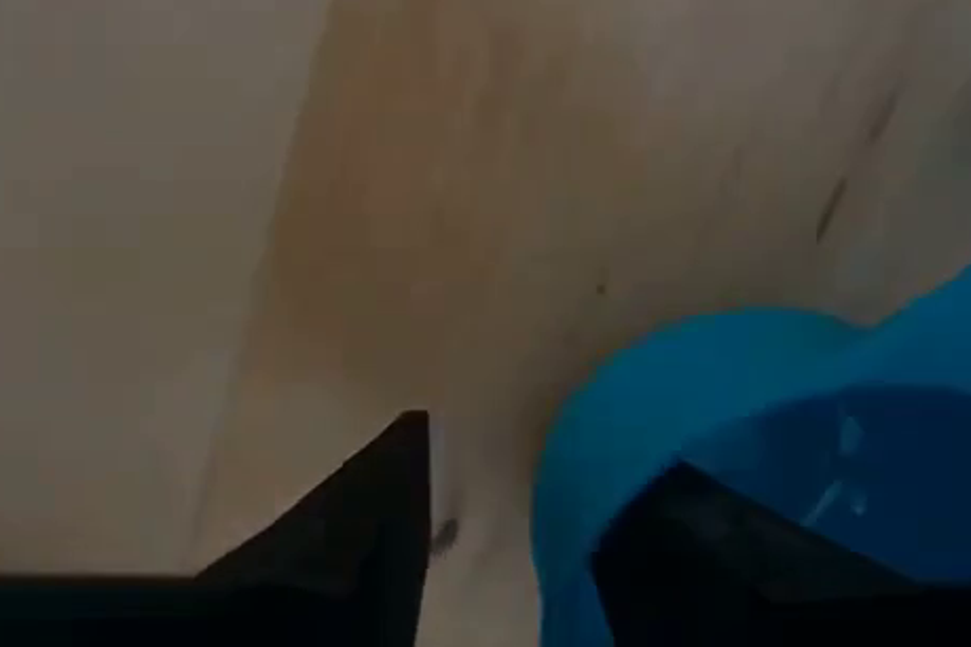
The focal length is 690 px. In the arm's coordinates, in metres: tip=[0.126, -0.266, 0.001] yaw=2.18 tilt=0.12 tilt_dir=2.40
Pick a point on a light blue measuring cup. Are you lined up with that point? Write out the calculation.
Light blue measuring cup: at (868, 495)
Going straight down, the gripper lands at: (497, 413)
Gap right in the image ≈ 0.056 m
Gap up in the image ≈ -0.007 m
Image right, in the arm's axes = (cos(yaw), sin(yaw)) = (cos(2.18), sin(2.18)) = (-0.572, 0.820)
Image up, in the arm's axes = (-sin(yaw), cos(yaw)) = (-0.820, -0.572)
Move = gap right × image right + gap up × image up = 0.056 × (-0.572, 0.820) + (-0.007) × (-0.820, -0.572) = (-0.026, 0.050) m
Goal = tip + move = (0.126, -0.266) + (-0.026, 0.050) = (0.100, -0.216) m
Length of the move = √((-0.026)² + 0.050²) = 0.056 m
Lined up (within 0.02 m)? 0.056 ≥ 0.02, so no
